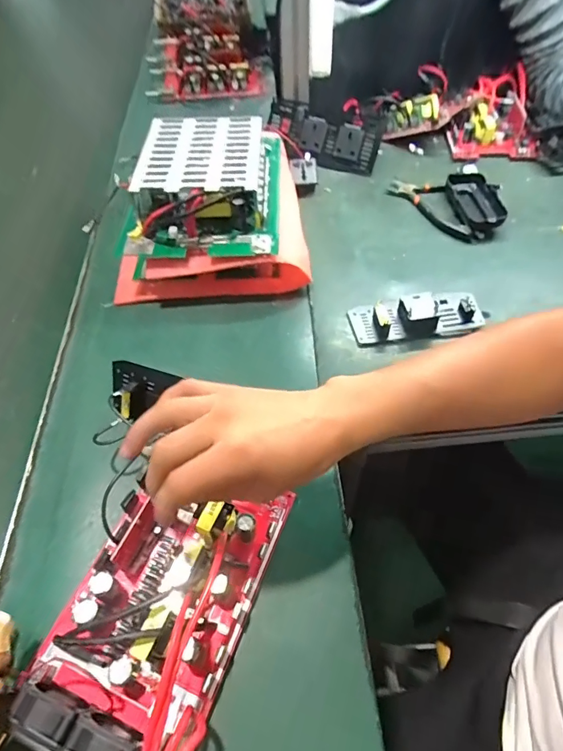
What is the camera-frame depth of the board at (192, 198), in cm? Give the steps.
Edges: (153, 119), (153, 277)
True size across the line of sight: about 19.2 cm
Size in pixels = 277 - 119 = 158 px
Focal length: about 440 px
Depth = focal length * true size / size in pixels = 440 * 19.2 / 158 = 53.5 cm
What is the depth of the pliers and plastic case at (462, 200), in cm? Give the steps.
Edges: (394, 180), (484, 241)
True size across the line of sight: about 14.8 cm
Size in pixels = sqrt((484 - 394)^2 + (241 - 180)^2) = 109 px
Depth = focal length * true size / size in pixels = 440 * 14.8 / 109 = 59.7 cm
